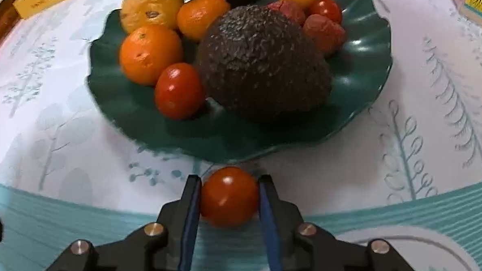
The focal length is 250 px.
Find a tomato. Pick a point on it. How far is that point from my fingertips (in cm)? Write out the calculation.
Where the fingertips would meet: pixel (231, 185), depth ~ 12.9 cm
Tomato: pixel (228, 195), depth ~ 10.7 cm
Forward = object depth - fingertip depth = 10.7 - 12.9 = -2.2 cm
Right of the fingertips ~ -0.1 cm
Down from the fingertips ~ -0.2 cm
Distance = sqrt(forward**2 + right**2 + down**2) = sqrt((-2.2)**2 + (-0.1)**2 + (-0.2)**2) = 2.2 cm
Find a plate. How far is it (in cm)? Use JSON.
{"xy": [369, 65], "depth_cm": 13.8}
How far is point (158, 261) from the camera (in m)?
0.067
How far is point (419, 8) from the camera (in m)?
0.199
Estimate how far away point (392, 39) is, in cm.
17.6
